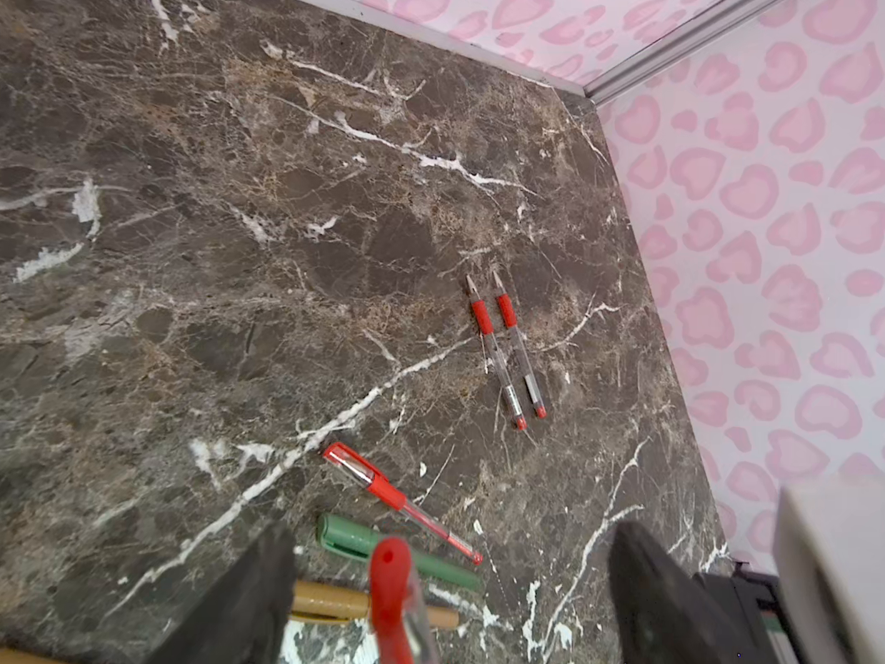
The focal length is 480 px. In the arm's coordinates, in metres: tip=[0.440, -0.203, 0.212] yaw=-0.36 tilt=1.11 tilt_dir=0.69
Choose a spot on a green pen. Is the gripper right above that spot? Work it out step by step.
Green pen: at (353, 538)
Where the gripper would land: (150, 523)
Error right in the picture ≈ 0.106 m
Error up in the picture ≈ -0.010 m
Picture right, in the arm's axes = (cos(yaw), sin(yaw)) = (cos(-0.36), sin(-0.36)) = (0.936, -0.352)
Picture up, in the arm's axes = (-sin(yaw), cos(yaw)) = (0.352, 0.936)
Move = error right × picture right + error up × picture up = 0.106 × (0.936, -0.352) + (-0.010) × (0.352, 0.936) = (0.096, -0.047) m
Target = tip + move = (0.440, -0.203) + (0.096, -0.047) = (0.536, -0.250) m
Distance to move = √(0.096² + (-0.047)²) = 0.107 m
Lined up (within 0.02 m)? 0.107 ≥ 0.02, so no
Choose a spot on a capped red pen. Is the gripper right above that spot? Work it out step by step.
Capped red pen: at (398, 500)
Where the gripper would land: (150, 523)
Error right in the picture ≈ 0.140 m
Error up in the picture ≈ 0.009 m
Picture right, in the arm's axes = (cos(yaw), sin(yaw)) = (cos(-0.36), sin(-0.36)) = (0.936, -0.352)
Picture up, in the arm's axes = (-sin(yaw), cos(yaw)) = (0.352, 0.936)
Move = error right × picture right + error up × picture up = 0.140 × (0.936, -0.352) + 0.009 × (0.352, 0.936) = (0.134, -0.041) m
Target = tip + move = (0.440, -0.203) + (0.134, -0.041) = (0.574, -0.244) m
Distance to move = √(0.134² + (-0.041)²) = 0.140 m
Lined up (within 0.02 m)? 0.140 ≥ 0.02, so no
